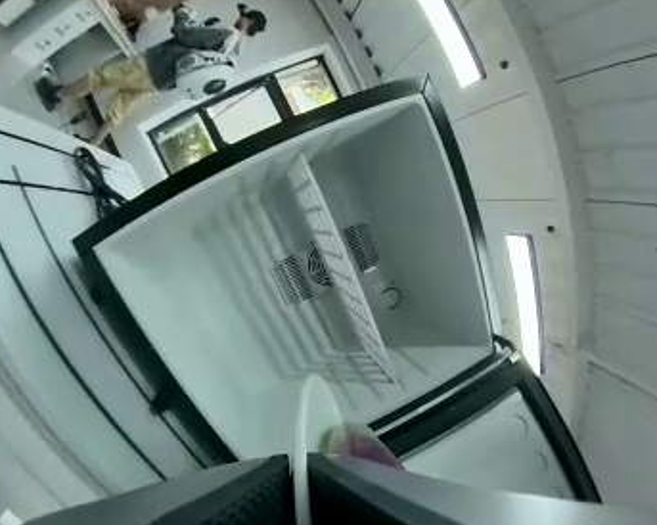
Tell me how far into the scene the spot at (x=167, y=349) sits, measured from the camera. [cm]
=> Looks like 30.0 cm.
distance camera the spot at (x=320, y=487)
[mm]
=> I'd say 77 mm.
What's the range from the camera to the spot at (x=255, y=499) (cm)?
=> Estimated at 6.7 cm.
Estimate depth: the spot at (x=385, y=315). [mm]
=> Somewhere near 594 mm.
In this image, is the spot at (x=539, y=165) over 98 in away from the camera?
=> No.
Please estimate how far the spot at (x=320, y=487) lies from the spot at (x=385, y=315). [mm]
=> They're about 532 mm apart.
